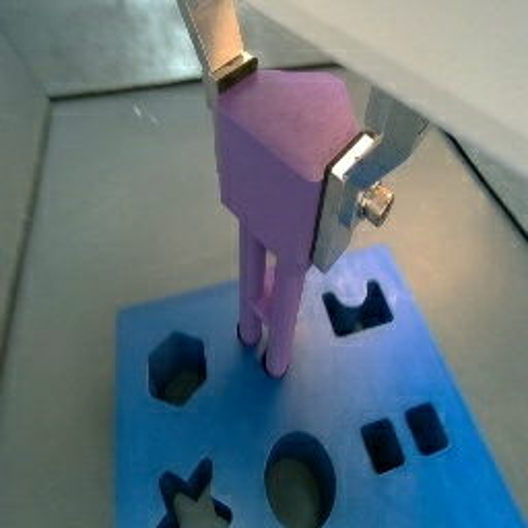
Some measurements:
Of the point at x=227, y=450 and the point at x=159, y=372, the point at x=227, y=450 is higher.
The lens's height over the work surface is 255mm.
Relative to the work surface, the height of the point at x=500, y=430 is 0mm.
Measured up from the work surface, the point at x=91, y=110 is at 0mm.
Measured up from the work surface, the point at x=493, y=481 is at 49mm.
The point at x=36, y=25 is 60mm above the work surface.
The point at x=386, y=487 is 48mm above the work surface.
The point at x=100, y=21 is 63mm above the work surface.
